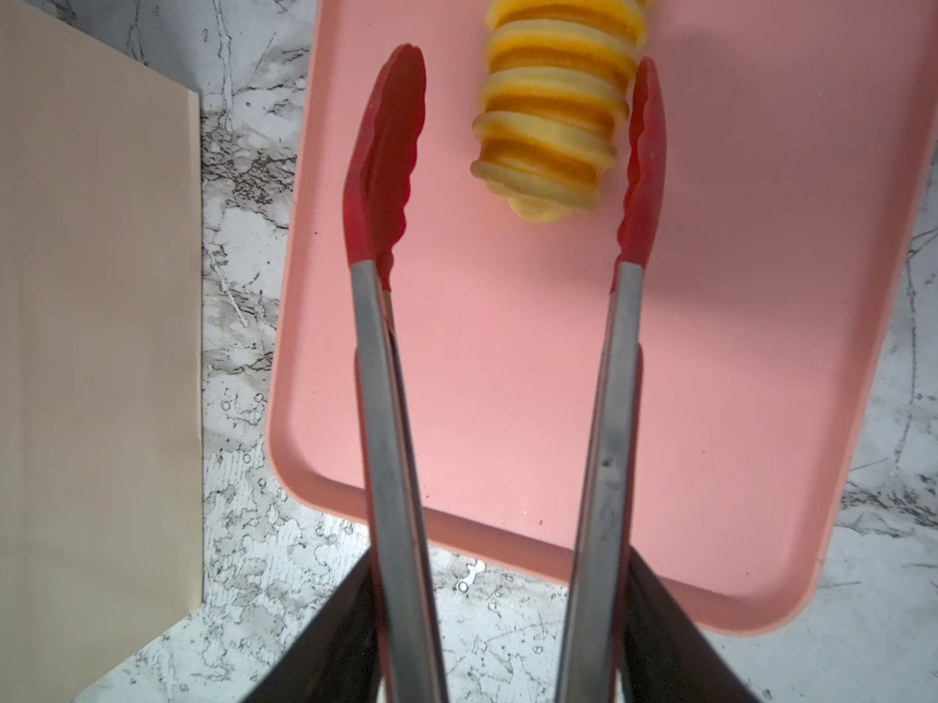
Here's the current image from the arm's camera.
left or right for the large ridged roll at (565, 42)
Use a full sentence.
In the photo, the large ridged roll at (565, 42) is found to the right of the gripper.

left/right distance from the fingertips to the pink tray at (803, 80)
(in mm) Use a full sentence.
For the fingers to line up with the pink tray at (803, 80), the hand should shift 131 millimeters right.

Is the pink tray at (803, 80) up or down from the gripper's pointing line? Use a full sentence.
To aim directly at the pink tray at (803, 80), the end effector must shift, in its own frame, up.

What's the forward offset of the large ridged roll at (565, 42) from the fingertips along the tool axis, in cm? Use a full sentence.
The forward distance from the fingertips along the approach axis to the large ridged roll at (565, 42) is 10.0 centimeters.

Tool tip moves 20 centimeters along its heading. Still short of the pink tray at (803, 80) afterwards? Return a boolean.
False

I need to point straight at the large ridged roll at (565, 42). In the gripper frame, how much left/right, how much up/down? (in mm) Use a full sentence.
The in-plane displacement from the gripper axis to the large ridged roll at (565, 42) amounts to 23 millimeters right and 109 millimeters up.

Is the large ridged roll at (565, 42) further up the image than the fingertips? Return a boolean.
True.

